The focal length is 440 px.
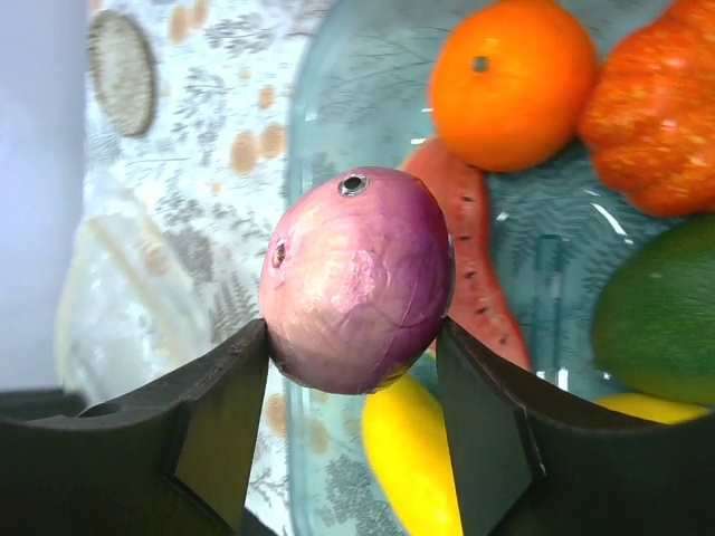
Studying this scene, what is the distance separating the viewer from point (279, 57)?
1.183 feet

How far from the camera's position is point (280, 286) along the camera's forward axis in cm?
12.6

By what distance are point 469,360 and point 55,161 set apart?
73.1 centimetres

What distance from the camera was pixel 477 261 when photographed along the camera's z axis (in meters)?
0.24

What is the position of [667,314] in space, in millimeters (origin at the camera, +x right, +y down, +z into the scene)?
(110, 15, 154)

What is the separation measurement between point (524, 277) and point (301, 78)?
23.2 cm

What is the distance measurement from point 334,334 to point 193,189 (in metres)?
0.39

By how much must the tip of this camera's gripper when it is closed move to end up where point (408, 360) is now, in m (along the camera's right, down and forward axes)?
(0.016, 0.005, -0.026)

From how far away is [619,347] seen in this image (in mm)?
170

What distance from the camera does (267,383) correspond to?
394 mm

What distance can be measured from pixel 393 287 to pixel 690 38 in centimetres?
13.3

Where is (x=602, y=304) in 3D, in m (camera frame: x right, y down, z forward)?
(0.100, 0.013, 0.177)

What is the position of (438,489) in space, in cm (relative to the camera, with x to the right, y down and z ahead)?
(4.2, 11.2, 22.6)

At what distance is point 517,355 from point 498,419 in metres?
0.16

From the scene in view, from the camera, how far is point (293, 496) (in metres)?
0.38

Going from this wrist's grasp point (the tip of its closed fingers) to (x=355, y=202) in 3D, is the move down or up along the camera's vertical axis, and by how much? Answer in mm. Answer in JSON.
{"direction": "up", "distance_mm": 39}

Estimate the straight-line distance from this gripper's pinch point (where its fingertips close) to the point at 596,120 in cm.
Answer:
11.5

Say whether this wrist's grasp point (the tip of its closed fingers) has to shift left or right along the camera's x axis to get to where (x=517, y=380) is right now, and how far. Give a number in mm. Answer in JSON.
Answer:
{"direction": "right", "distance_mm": 35}

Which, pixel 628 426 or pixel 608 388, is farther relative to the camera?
pixel 608 388

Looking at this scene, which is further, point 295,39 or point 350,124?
point 295,39

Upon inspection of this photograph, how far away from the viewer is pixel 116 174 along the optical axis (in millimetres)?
568

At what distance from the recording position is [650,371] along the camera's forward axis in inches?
6.37

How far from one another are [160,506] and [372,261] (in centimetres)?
7.0

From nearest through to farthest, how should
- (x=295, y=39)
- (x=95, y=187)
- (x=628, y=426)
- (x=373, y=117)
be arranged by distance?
(x=628, y=426)
(x=373, y=117)
(x=295, y=39)
(x=95, y=187)

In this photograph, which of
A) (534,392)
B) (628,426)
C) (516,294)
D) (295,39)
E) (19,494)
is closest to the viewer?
(19,494)

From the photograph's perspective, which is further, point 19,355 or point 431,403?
point 19,355

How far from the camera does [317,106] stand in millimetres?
337
